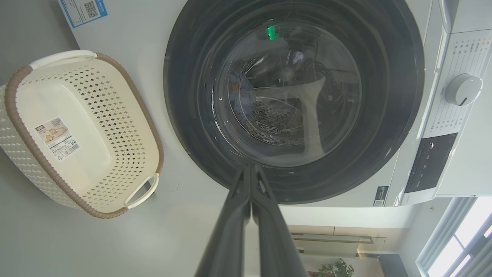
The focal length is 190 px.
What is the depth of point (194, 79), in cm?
33.7
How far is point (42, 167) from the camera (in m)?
0.228
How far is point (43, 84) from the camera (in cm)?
31.9
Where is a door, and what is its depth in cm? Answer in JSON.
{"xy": [191, 127], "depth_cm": 38.1}
